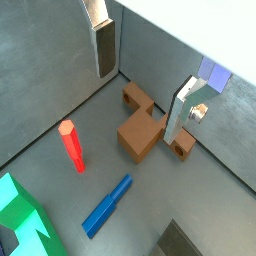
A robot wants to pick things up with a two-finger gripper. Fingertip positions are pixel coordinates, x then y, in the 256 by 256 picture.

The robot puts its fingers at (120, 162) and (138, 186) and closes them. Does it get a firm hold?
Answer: No

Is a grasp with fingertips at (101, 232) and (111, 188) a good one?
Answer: No

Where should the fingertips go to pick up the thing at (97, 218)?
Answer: [[101, 193], [118, 217]]

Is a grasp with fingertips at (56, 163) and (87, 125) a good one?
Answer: Yes

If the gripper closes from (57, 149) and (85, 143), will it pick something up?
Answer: Yes

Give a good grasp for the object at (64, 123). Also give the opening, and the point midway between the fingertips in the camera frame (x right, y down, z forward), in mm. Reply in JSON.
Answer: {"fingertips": [[58, 151], [84, 135]], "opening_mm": 44, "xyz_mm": [-84, 17, 249]}

